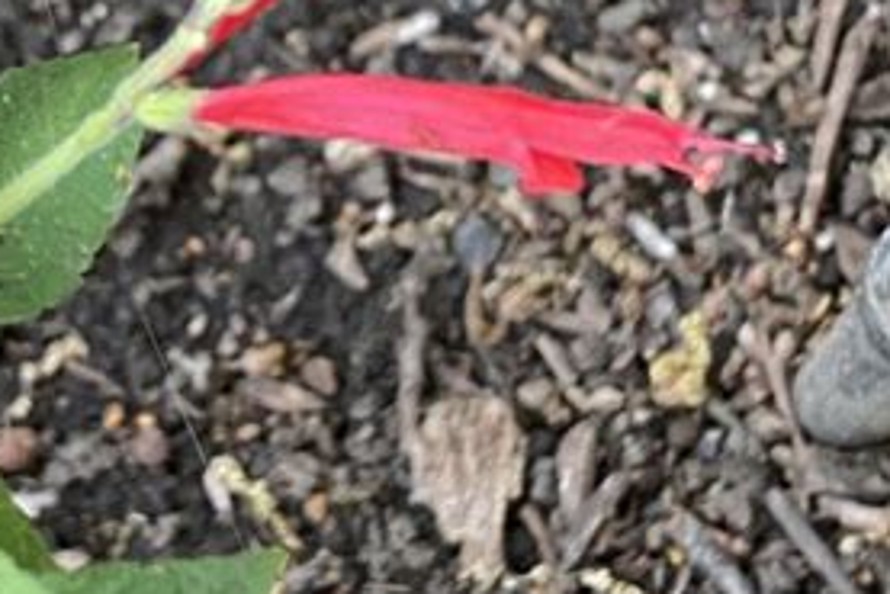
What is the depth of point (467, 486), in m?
0.388
